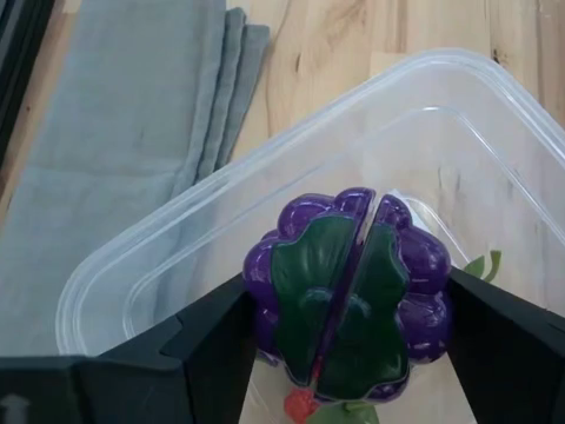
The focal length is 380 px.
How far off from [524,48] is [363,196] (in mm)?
199

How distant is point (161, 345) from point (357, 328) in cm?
3.9

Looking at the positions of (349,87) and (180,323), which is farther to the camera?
(349,87)

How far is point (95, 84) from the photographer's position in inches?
9.62

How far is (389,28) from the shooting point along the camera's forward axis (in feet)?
0.766

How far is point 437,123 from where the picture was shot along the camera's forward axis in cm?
21.2

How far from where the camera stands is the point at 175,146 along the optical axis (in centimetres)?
22.3

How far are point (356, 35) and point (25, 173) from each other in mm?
217

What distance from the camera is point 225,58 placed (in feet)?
0.774

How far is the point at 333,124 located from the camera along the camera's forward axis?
0.134 meters

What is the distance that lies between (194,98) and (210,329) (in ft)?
0.609

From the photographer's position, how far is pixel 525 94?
0.120 m

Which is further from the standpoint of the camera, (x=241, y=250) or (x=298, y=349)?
(x=241, y=250)

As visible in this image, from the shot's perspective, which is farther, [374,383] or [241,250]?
[241,250]

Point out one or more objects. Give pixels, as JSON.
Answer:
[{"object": "clear box", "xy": [542, 224]}]

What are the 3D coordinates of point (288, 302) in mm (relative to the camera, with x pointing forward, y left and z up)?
(83, -2, -20)

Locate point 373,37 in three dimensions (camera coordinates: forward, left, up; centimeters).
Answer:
(23.4, -5.7, 10.9)

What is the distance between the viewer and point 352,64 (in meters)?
0.231
